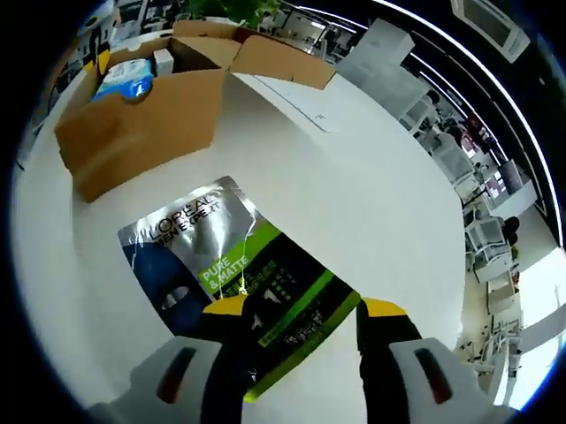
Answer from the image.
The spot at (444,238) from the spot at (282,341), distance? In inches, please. 15.5 inches
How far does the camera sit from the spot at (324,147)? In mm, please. 260 millimetres
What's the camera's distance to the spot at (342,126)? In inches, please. 13.1 inches
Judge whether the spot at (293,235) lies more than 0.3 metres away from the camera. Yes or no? no
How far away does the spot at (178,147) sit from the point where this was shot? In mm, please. 145 millimetres
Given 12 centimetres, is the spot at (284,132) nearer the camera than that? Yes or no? no
